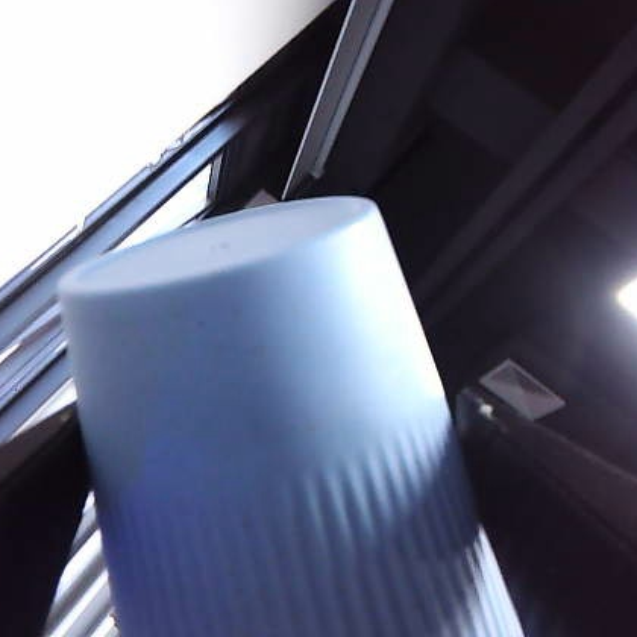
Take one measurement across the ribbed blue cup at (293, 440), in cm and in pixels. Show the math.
True size ≈ 5.5 cm
Edges: (93, 480), (446, 410)
Apparent size = sqrt((446 - 93)^2 + (480 - 410)^2) = 360 px
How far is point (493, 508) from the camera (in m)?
0.107
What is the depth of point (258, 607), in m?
0.089
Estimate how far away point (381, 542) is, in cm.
9.2
